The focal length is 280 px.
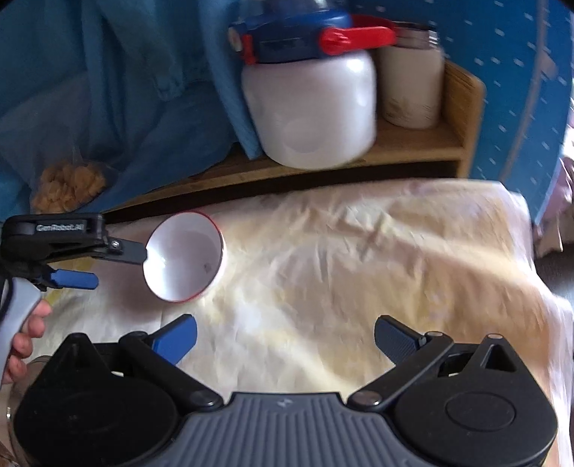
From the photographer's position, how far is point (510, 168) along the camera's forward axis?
0.299 metres

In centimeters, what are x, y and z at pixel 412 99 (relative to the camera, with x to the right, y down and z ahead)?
(12.5, -13.6, 23.4)

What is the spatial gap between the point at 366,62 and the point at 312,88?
0.053m

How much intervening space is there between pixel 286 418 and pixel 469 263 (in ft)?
0.716

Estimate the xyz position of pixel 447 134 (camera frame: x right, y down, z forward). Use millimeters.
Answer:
(169, -106, 243)

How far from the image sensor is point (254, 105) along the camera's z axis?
212mm

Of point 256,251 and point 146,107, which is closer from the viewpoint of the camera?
point 256,251

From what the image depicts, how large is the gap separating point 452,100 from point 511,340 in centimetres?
23.1

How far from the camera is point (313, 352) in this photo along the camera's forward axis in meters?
0.199

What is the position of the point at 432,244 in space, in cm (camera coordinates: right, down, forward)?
(13.0, 0.8, 22.3)

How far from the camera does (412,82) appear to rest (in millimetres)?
220

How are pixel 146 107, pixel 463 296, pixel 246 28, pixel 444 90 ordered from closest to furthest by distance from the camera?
1. pixel 246 28
2. pixel 463 296
3. pixel 444 90
4. pixel 146 107

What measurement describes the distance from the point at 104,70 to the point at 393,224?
1.220 feet

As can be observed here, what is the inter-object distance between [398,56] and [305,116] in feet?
0.381

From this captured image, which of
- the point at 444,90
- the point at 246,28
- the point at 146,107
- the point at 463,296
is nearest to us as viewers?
the point at 246,28

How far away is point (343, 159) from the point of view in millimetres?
230

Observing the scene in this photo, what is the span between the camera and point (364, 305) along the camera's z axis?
0.692 ft

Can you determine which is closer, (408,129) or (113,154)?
(408,129)

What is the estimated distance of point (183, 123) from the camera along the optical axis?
11.60 inches

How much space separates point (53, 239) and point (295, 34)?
0.697 ft

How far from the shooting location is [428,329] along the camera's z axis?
0.185 metres

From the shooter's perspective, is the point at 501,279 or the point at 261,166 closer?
the point at 501,279

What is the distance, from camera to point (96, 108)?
267mm
